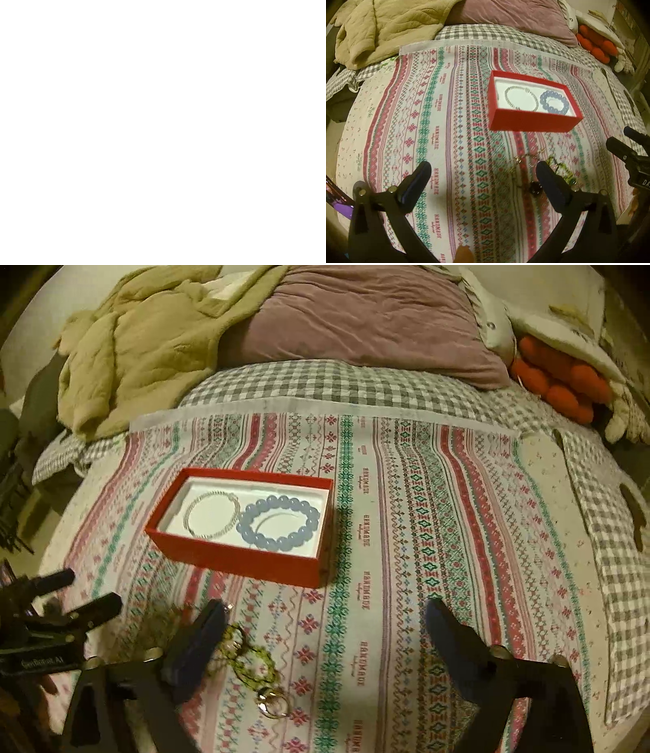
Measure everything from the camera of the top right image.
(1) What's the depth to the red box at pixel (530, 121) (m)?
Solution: 0.187 meters, roughly.
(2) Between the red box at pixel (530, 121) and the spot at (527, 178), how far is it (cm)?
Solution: Estimated: 9.0 centimeters.
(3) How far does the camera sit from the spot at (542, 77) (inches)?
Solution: I'd say 11.7 inches.
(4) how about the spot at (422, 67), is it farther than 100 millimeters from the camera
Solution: yes
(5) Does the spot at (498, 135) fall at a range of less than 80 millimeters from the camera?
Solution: no
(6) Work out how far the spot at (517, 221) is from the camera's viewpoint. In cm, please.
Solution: Somewhere near 13.8 centimeters.
